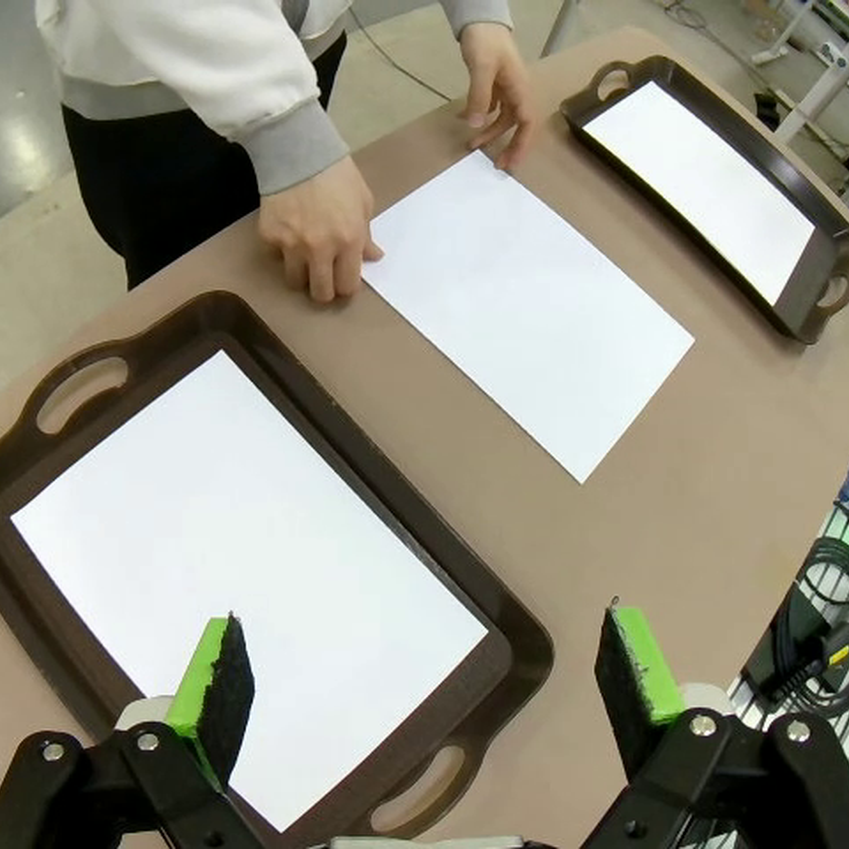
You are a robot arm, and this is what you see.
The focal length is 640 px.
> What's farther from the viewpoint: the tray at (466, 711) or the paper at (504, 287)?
paper
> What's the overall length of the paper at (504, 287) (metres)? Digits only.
0.293
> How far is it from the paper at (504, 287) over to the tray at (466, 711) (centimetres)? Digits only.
36.2
